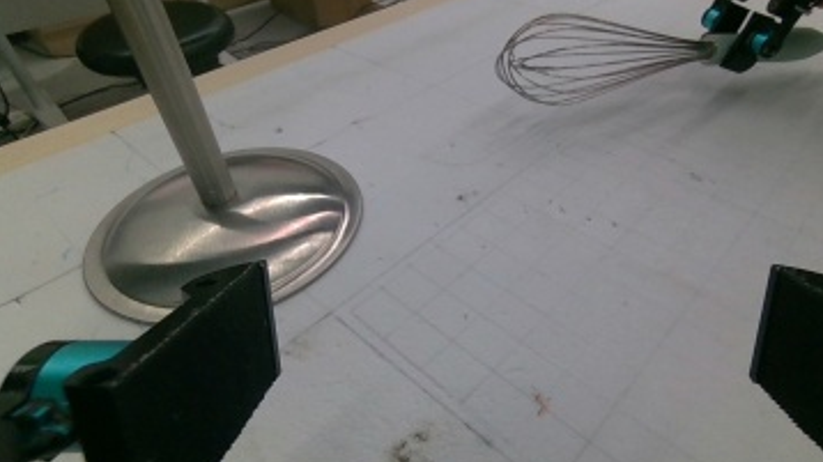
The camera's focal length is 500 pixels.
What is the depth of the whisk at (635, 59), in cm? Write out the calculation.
Actual span ≈ 17.1 cm
Opposite edges: (497, 59), (711, 59)
Span in pixels = 711 − 497 = 214 px
Depth = focal length × actual span / span in pixels = 500 × 17.1 / 214 = 40.0 cm
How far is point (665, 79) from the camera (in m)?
0.407
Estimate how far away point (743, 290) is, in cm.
24.2
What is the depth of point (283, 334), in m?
0.226
